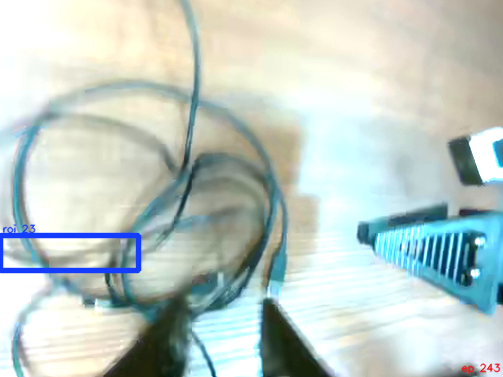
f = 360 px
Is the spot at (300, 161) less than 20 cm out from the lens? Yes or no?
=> No
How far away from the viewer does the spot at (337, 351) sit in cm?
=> 40 cm
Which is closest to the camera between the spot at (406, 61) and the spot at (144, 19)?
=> The spot at (144, 19)
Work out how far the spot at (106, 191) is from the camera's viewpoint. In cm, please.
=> 25 cm
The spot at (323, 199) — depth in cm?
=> 37 cm
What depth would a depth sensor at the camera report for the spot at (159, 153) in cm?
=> 27 cm
